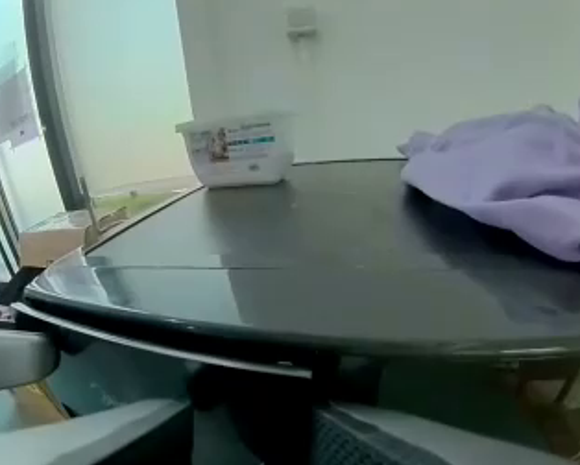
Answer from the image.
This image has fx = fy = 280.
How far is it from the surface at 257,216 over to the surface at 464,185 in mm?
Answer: approximately 136 millimeters
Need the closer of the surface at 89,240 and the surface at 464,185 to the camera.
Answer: the surface at 464,185
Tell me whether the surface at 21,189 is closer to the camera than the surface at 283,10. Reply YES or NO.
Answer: NO
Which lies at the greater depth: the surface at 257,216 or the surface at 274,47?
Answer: the surface at 274,47
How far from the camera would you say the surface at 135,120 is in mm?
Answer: approximately 1130 millimeters
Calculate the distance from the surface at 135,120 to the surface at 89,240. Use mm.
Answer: approximately 604 millimeters
